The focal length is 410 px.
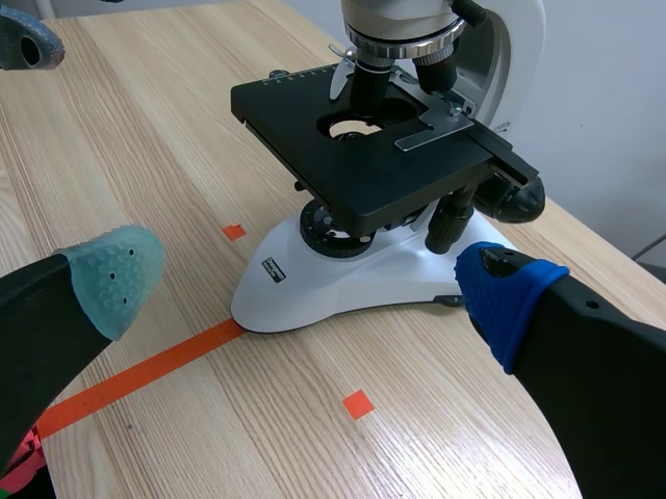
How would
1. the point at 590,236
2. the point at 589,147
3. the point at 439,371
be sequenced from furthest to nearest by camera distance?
the point at 589,147 > the point at 590,236 > the point at 439,371

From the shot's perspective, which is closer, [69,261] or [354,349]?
[69,261]

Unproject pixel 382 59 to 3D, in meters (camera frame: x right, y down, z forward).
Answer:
(0.025, -0.111, 0.240)

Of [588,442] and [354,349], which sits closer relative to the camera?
[588,442]

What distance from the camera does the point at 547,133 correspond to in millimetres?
1137

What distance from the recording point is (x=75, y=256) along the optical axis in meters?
0.085

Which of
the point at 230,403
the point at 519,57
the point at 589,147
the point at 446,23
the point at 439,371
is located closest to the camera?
the point at 446,23

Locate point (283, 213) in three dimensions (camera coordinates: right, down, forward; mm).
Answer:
(-61, -37, 445)

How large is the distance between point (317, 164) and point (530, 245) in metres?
0.349

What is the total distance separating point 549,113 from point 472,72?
37.70 inches

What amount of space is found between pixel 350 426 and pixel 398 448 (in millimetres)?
39

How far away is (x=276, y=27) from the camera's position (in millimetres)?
743

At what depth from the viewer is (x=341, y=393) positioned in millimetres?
327

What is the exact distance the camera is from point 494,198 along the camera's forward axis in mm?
329

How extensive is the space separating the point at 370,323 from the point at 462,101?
201 millimetres

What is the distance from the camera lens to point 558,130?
1118mm

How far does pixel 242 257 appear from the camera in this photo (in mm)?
399

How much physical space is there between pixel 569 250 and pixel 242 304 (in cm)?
38.6

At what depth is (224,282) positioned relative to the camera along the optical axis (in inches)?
14.86

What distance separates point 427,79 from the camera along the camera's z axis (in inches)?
10.41

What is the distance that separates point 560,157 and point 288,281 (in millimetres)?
1130

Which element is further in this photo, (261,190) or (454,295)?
(261,190)

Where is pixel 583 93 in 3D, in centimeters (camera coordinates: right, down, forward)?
(61.8, -39.2, 102.0)
